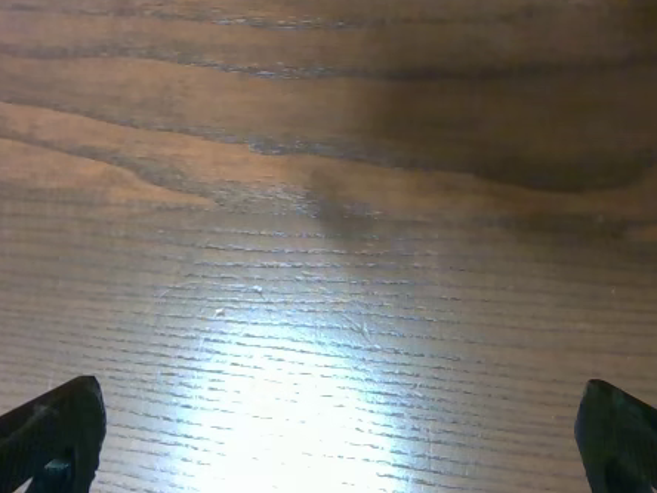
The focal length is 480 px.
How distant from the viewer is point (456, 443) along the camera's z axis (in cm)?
16.6

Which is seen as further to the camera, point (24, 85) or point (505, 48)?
point (24, 85)

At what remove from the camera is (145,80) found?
175 mm

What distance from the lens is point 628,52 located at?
0.145 m

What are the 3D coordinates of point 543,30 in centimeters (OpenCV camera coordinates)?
(6.8, -6.8, 14.9)

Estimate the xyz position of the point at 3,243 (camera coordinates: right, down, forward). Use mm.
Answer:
(-129, -1, 192)

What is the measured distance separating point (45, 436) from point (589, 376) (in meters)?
0.154

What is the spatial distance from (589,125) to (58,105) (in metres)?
0.189

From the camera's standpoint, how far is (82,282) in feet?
0.616

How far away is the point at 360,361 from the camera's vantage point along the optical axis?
0.557ft

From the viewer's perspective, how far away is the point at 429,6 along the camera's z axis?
15.5 centimetres

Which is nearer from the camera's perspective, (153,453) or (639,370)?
(639,370)

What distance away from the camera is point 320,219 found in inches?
6.61

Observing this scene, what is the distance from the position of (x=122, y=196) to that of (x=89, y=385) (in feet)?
0.345

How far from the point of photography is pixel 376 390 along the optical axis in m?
0.170

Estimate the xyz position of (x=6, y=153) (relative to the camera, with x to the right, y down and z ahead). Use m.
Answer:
(-0.126, -0.037, 0.188)

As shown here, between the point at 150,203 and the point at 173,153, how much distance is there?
0.82 inches

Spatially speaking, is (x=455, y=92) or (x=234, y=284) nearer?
(x=455, y=92)

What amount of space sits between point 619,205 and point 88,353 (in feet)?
0.652

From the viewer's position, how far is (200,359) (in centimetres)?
18.1

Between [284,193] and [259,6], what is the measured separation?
6.5 centimetres
